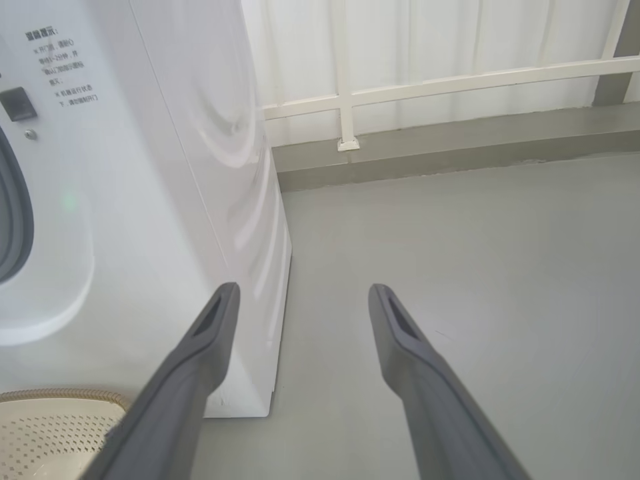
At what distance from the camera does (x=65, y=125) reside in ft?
0.720

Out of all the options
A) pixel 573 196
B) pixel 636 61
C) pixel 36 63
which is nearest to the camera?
pixel 36 63

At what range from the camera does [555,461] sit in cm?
39.2

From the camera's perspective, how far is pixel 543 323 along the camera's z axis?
569mm

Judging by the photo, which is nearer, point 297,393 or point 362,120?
point 297,393

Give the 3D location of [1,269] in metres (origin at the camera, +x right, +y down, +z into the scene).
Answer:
(-0.346, 0.030, 0.316)

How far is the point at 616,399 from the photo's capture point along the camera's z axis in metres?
0.448

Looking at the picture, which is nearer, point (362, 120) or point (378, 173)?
point (378, 173)

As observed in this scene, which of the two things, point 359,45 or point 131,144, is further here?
point 359,45

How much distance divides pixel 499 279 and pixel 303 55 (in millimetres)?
877

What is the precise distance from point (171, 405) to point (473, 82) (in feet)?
4.144

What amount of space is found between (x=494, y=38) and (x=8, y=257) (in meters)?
1.293

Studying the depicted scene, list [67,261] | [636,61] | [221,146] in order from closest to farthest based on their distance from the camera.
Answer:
1. [67,261]
2. [221,146]
3. [636,61]

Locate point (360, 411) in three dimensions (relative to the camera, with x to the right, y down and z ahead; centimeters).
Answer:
(5.8, 25.4, 47.3)

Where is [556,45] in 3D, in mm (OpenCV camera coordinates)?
(712, -588, 1067)

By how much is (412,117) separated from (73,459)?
51.89 inches

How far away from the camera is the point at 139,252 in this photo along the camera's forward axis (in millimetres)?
281

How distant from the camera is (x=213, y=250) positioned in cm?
32.5

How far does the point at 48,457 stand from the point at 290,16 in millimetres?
1210

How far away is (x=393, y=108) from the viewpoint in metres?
1.215

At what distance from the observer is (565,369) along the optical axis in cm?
49.4

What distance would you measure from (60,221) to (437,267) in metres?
0.661

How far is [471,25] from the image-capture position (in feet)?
3.427
